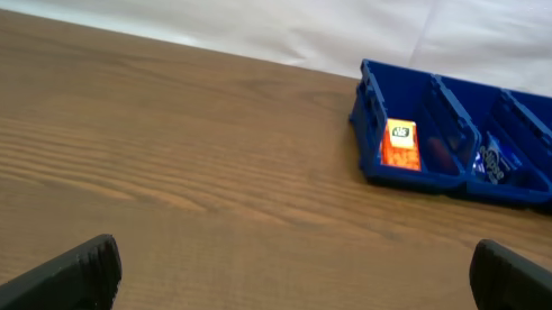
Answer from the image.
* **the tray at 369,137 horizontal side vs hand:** right
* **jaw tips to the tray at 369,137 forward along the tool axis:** 28.7 cm
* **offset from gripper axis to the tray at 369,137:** 7.1 cm to the right, 11.5 cm down
